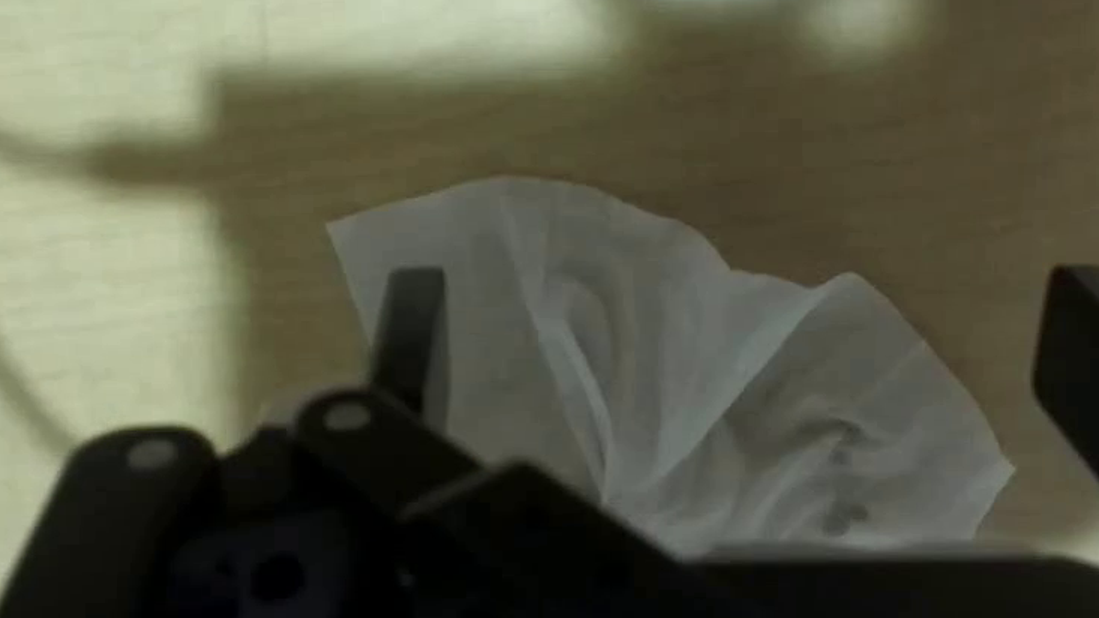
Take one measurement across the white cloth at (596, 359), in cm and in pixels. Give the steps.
Physical size ≈ 16.0 cm
Opposite edges: (346, 277), (999, 491)
Apparent size = sqrt((999 - 346)^2 + (491 - 277)^2) = 687 px
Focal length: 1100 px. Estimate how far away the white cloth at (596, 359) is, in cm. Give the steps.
Depth = focal length * physical size / apparent size = 1100 * 16.0 / 687 = 25.6 cm
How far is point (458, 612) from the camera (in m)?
0.094
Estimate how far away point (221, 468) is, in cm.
11.2
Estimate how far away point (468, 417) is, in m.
0.261
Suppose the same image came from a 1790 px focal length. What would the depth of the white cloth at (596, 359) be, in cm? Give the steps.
Depth = focal length * physical size / apparent size = 1790 * 16.0 / 687 = 41.7 cm
